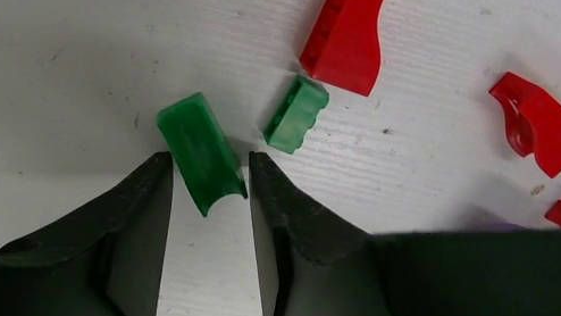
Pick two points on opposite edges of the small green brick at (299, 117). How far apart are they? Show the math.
Physical span ~ 1.3 cm
Opposite edges: (278, 105), (312, 126)
Span in pixels = sqrt((312 - 278)**2 + (126 - 105)**2) = 40 px
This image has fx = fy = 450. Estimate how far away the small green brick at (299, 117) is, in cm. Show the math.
Distance = focal length * physical span / span in pixels = 450 * 1.3 / 40 = 14.6 cm
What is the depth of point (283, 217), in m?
0.088
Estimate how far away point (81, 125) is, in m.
0.142
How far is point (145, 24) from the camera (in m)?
0.131
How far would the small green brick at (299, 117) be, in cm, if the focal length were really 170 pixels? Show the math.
Distance = focal length * physical span / span in pixels = 170 * 1.3 / 40 = 5.5 cm
